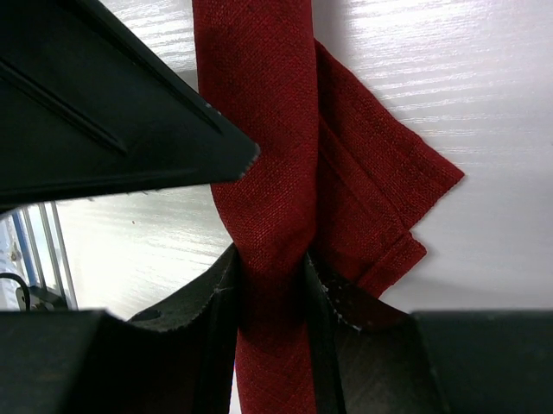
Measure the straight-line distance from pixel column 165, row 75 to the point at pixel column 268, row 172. ~4.6 cm.
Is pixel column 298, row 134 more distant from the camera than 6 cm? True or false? True.
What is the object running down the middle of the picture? a dark red cloth
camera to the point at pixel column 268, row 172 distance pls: ~11.5 cm.
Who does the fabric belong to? I can't tell from the photo who owns it.
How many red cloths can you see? There is one red cloth.
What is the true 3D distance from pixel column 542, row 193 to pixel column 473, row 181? ~1.9 cm.
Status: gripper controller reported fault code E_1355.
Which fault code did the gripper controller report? E_1355
